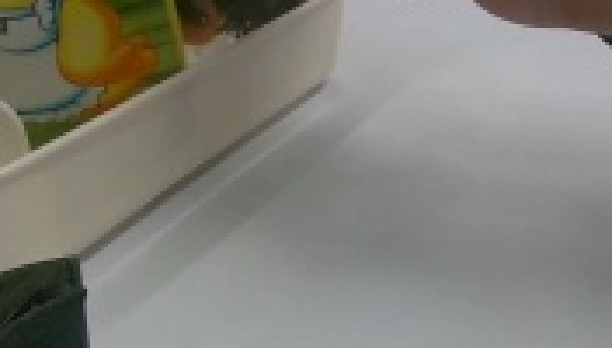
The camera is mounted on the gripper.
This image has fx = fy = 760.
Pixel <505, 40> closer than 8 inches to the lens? No.
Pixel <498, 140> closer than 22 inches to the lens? Yes.
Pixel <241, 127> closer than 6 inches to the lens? No.
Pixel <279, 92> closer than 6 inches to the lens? No.
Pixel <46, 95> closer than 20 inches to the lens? Yes.
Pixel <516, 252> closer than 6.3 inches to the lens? No.
